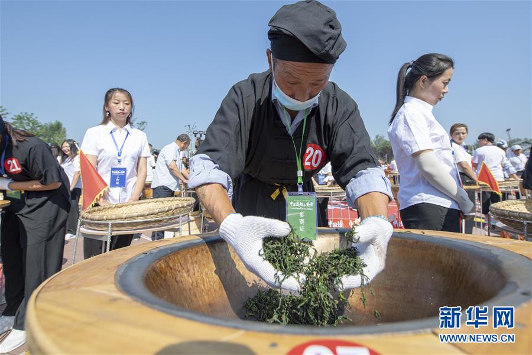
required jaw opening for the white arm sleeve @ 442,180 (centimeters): 8
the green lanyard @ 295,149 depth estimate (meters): 1.42
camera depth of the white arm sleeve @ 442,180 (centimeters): 174
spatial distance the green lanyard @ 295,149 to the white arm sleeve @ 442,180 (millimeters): 685
